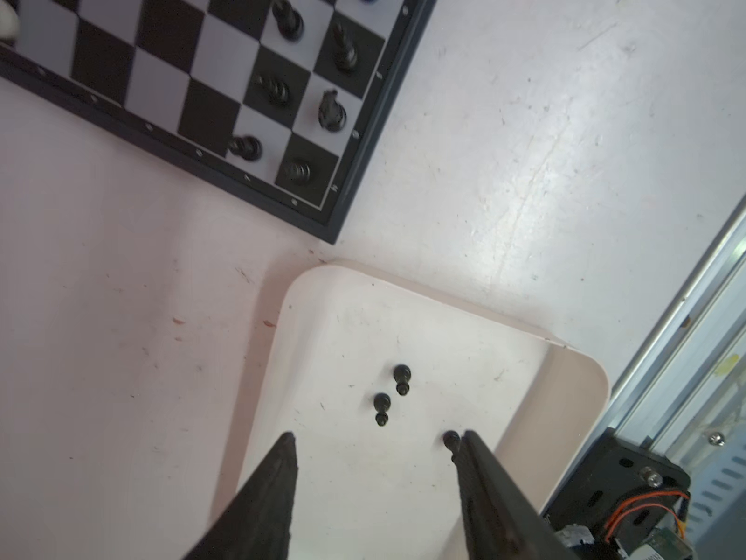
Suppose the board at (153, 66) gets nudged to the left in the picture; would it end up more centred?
no
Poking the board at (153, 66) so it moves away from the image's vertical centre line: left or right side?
right
